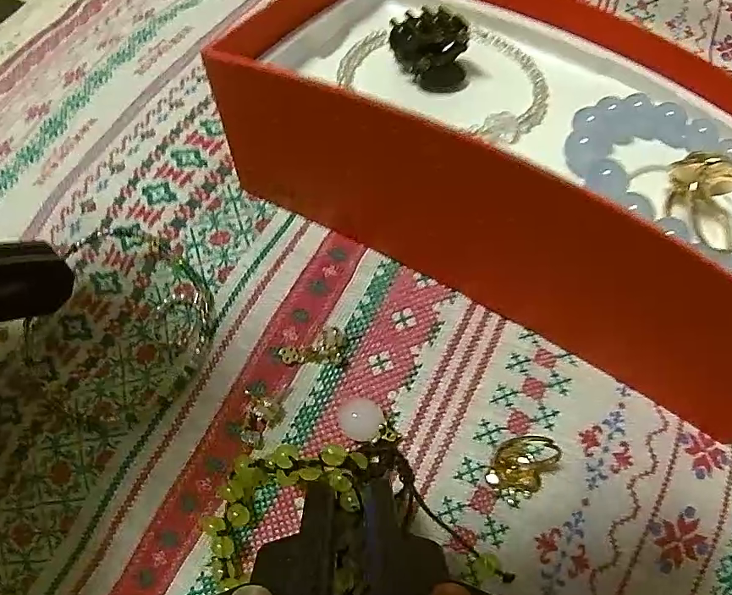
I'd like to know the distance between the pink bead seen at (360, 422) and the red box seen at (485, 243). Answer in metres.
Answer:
It's about 0.056 m.
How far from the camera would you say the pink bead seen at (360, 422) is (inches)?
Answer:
The camera is 5.2 in from the pink bead seen at (360, 422).
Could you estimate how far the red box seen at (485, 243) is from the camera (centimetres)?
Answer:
Maybe 12.7 cm.
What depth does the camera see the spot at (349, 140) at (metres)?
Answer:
0.124 m or so.
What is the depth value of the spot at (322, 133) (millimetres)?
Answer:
The depth is 127 mm.
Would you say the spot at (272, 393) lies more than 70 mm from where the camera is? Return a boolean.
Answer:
True
